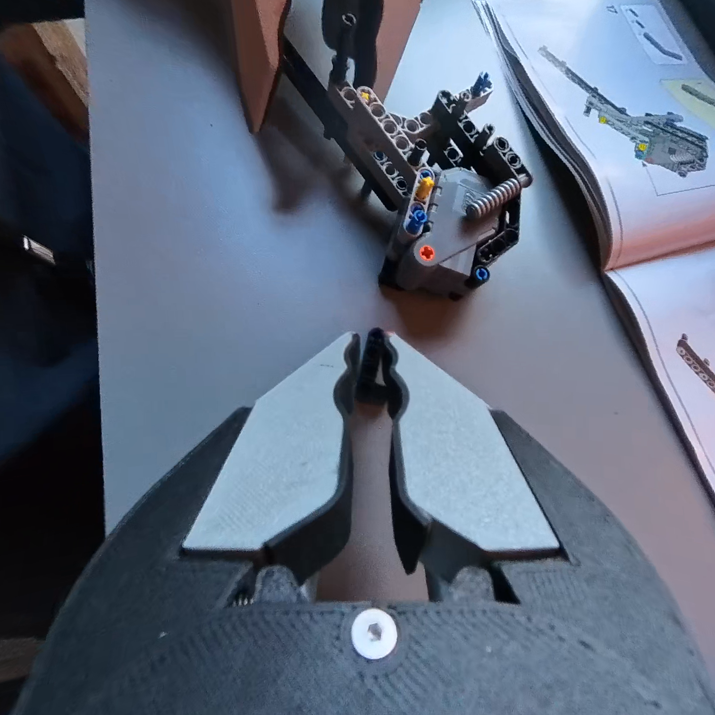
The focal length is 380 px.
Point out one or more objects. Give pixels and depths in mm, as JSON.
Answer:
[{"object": "small black pin", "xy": [371, 371], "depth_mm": 158}, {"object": "open instruction booklet", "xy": [654, 127], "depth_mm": 202}]

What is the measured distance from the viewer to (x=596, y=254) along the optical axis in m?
0.193

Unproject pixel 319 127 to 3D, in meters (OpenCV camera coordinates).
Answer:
(-0.019, -0.117, 0.202)

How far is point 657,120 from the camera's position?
0.678ft

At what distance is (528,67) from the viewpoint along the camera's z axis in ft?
0.711

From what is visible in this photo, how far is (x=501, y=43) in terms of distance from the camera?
232mm

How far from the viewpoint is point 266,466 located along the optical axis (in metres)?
0.079

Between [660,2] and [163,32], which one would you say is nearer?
[163,32]

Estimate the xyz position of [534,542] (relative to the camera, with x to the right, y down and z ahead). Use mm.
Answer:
(31, 32, 63)

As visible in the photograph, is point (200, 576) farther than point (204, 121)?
No

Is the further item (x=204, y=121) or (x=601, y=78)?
(x=601, y=78)

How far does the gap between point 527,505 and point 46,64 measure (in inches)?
51.84

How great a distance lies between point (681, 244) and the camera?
189 mm

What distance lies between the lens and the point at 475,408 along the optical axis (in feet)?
0.310

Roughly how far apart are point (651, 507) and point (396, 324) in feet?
0.446

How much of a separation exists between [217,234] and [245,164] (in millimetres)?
41

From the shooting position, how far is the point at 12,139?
187 millimetres

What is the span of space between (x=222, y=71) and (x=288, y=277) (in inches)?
4.85
